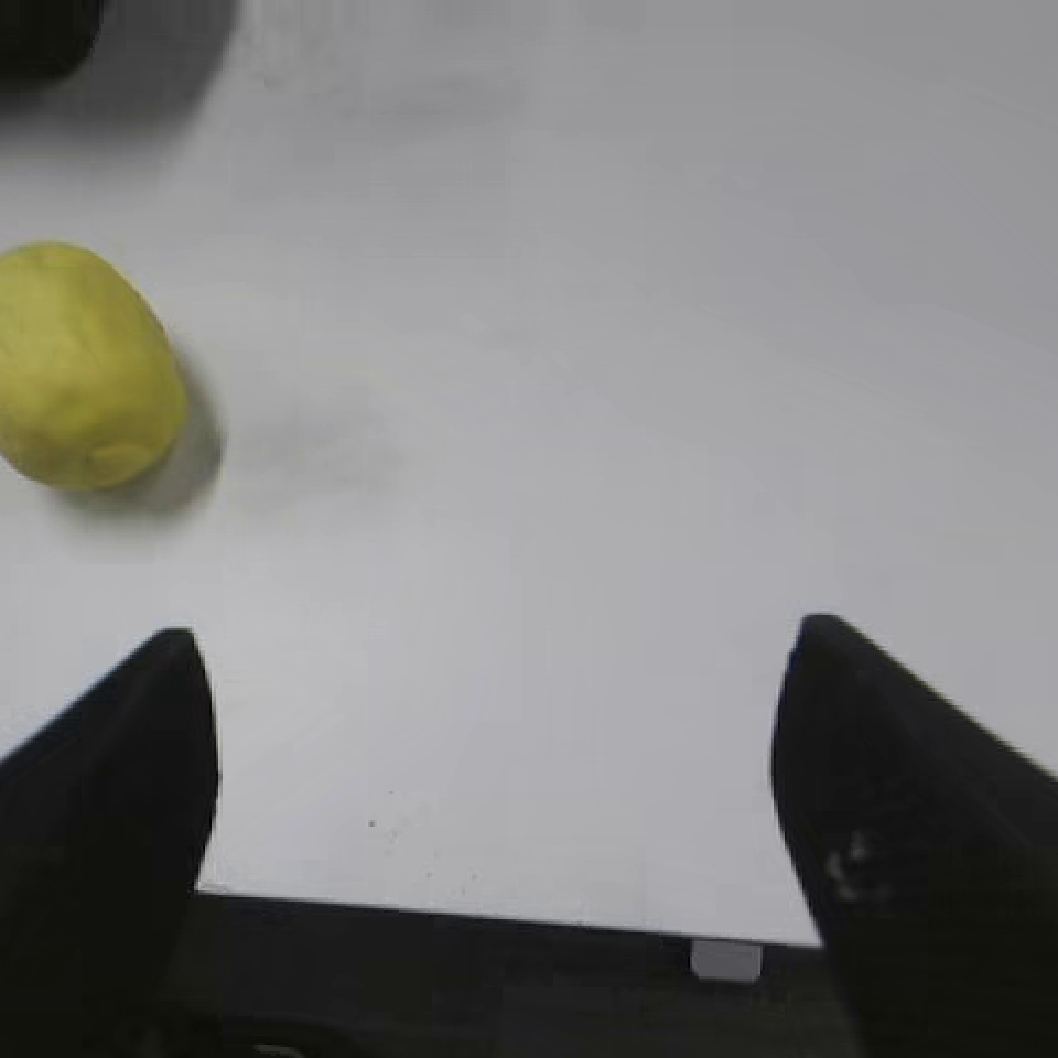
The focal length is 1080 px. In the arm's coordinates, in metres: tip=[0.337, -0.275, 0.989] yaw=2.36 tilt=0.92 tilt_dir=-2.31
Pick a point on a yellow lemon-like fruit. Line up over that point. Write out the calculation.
Yellow lemon-like fruit: pixel (71, 364)
Spot straight below the gripper: (533, 927)
Gap right in the image ≈ -0.127 m
Gap up in the image ≈ 0.148 m
Image right, in the arm's axes = (cos(yaw), sin(yaw)) = (cos(2.36), sin(2.36)) = (-0.710, 0.704)
Image up, in the arm's axes = (-sin(yaw), cos(yaw)) = (-0.704, -0.710)
Move = gap right * image right + gap up * image up = -0.127 * (-0.710, 0.704) + 0.148 * (-0.704, -0.710) = (-0.014, -0.194) m
Goal = tip + move = (0.337, -0.275) + (-0.014, -0.194) = (0.323, -0.469) m
Distance to move = sqrt((-0.014)^2 + (-0.194)^2) = 0.195 m
Lined up already (within 0.02 m)? 0.195 >= 0.02, so no
